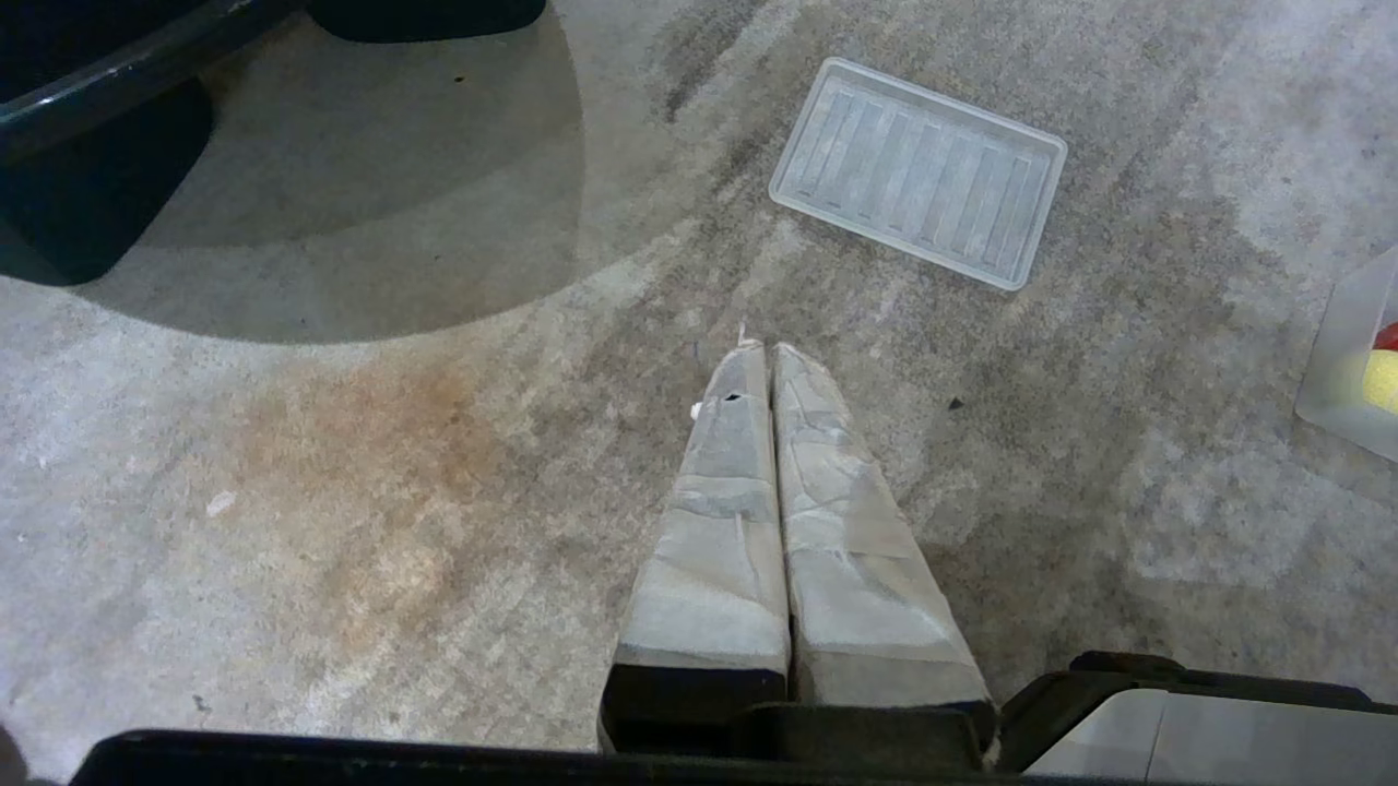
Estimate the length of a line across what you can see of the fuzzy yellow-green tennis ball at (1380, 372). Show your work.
True span ≈ 5.1 cm
Endpoints: (1380, 350), (1380, 407)
Span in pixels = 407 - 350 = 57 px
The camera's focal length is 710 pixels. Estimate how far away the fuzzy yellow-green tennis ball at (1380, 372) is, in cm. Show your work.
Depth = focal length * true span / span in pixels = 710 * 5.1 / 57 = 63.5 cm
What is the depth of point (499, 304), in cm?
68.7
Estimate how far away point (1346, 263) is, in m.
0.706
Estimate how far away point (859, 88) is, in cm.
74.4
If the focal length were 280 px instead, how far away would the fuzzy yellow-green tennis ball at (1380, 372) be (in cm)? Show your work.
Depth = focal length * true span / span in pixels = 280 * 5.1 / 57 = 25.1 cm
